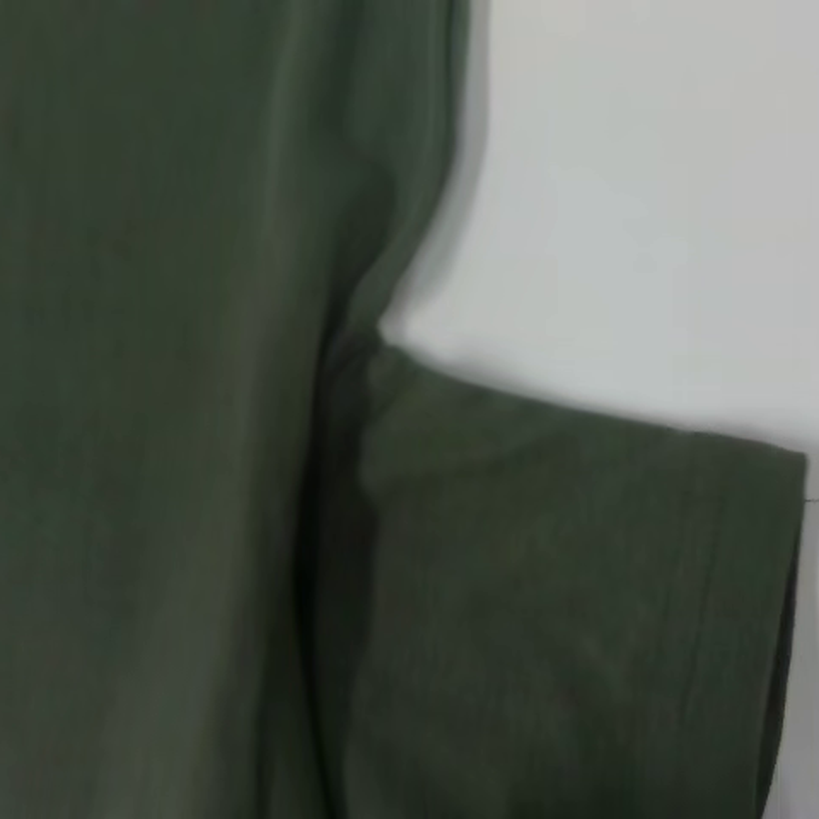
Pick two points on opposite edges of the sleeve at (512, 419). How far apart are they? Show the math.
Actual span ≈ 8.9 cm
Edges: (320, 401), (759, 444)
Apparent span = √((759 - 320)² + (444 - 401)²) = 441 px
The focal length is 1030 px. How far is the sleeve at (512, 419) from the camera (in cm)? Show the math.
Depth = focal length × actual span / apparent span = 1030 × 8.9 / 441 = 20.8 cm
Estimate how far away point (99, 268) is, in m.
0.26
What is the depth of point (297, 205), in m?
0.24
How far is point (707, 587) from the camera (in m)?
0.20
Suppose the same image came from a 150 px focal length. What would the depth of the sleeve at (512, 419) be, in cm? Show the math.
Depth = focal length × actual span / apparent span = 150 × 8.9 / 441 = 3.0 cm
